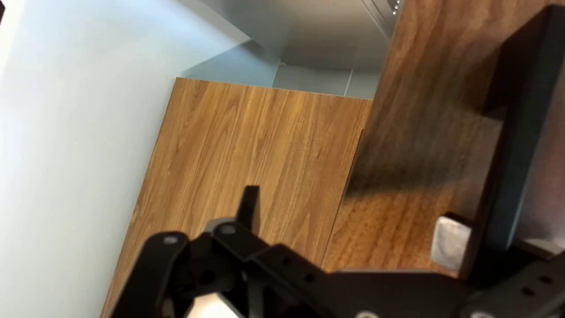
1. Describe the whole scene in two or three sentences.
A tilted close-up view shows brown wood-grain panels, with a black bar handle on the right. A plain pale surface fills the left side, and a grey metallic surface and some tiles are visible at the top. Black gripper parts stretch across the bottom of the photo.
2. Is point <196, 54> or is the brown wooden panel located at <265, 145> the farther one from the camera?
From the camera's viewpoint, the farther of point <196, 54> and the brown wooden panel located at <265, 145> is point <196, 54>.
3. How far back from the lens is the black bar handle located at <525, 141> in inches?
The black bar handle located at <525, 141> lies at roughly 4.1 in from the camera.
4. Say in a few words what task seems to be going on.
Opening or closing a cabinet
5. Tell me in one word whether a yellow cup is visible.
No
